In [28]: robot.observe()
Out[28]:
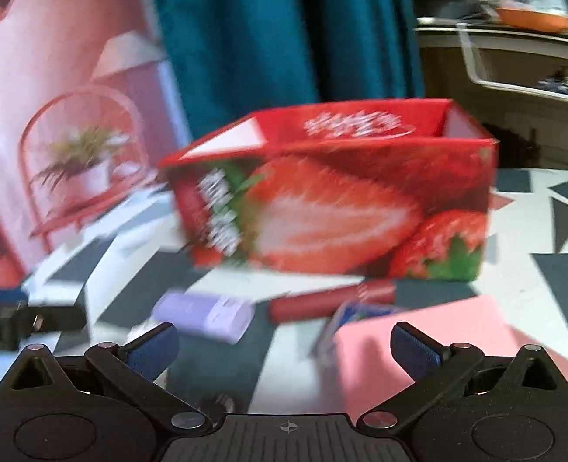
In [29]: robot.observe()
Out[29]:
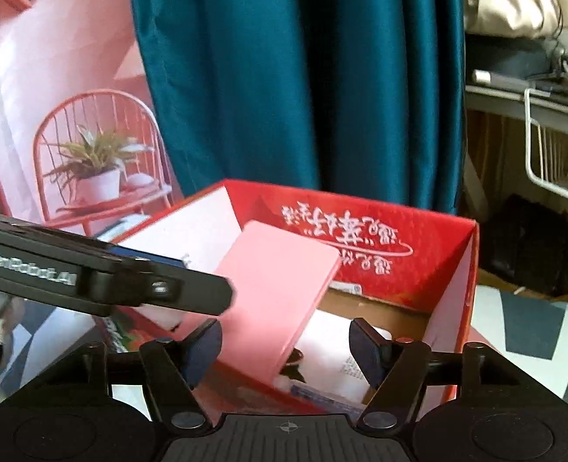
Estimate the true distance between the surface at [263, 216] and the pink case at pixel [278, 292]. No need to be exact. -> About 0.14m
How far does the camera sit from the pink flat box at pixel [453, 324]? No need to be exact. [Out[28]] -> About 0.17m
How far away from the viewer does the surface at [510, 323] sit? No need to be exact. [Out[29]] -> About 0.31m
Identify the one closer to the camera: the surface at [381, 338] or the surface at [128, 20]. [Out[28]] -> The surface at [381, 338]
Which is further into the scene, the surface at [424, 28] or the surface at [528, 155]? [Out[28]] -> The surface at [528, 155]
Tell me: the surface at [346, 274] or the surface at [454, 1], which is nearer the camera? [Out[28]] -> The surface at [346, 274]
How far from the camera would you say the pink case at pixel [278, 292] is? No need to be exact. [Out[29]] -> About 0.28m
